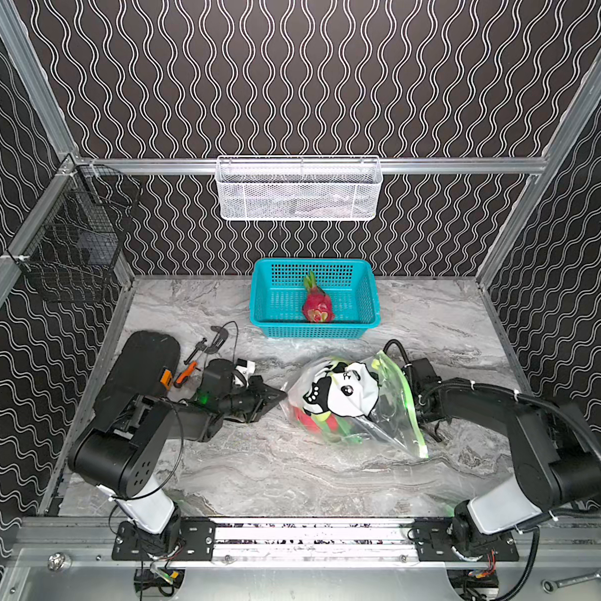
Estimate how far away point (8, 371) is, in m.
0.749
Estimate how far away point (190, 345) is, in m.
1.066
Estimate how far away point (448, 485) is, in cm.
83.7
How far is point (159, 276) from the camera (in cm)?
125.6
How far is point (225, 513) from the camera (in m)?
0.800
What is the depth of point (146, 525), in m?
0.611
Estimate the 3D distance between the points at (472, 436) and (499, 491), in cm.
34.4
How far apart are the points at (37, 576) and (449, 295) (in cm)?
125.4
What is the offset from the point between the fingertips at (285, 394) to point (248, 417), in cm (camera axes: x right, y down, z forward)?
-8.6, 4.3, -4.8
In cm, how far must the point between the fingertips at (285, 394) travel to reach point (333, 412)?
15.7
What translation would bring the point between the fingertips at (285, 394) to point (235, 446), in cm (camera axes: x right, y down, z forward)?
-11.9, 11.8, -2.1
